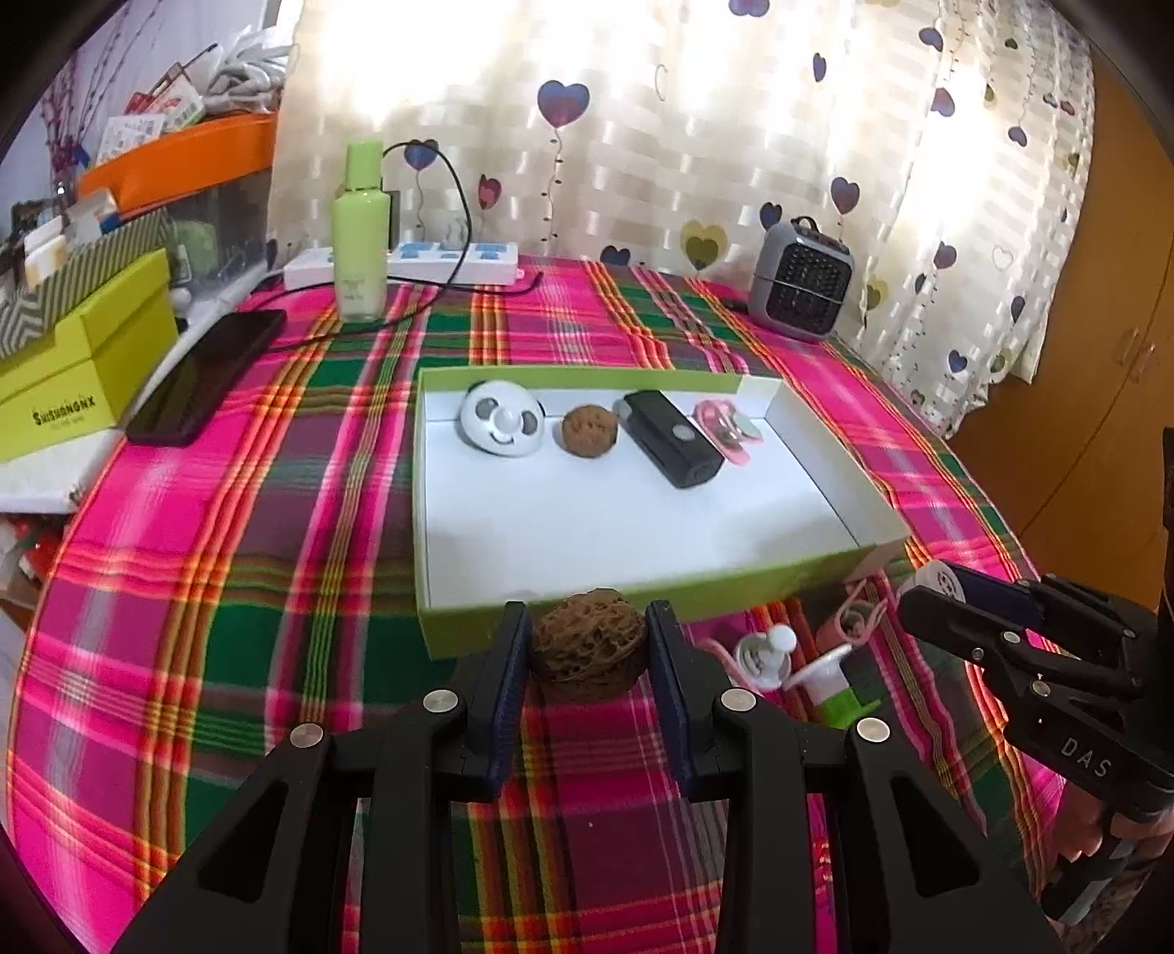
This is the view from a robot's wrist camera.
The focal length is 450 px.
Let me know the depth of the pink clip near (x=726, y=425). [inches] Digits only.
10.5

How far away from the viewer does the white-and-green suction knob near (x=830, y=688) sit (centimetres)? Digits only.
14.7

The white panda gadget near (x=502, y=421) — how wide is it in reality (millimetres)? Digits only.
45

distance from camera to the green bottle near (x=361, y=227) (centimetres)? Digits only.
26.7

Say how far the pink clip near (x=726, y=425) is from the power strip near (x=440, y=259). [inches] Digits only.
12.7

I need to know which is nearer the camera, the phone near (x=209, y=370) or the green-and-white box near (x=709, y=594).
green-and-white box

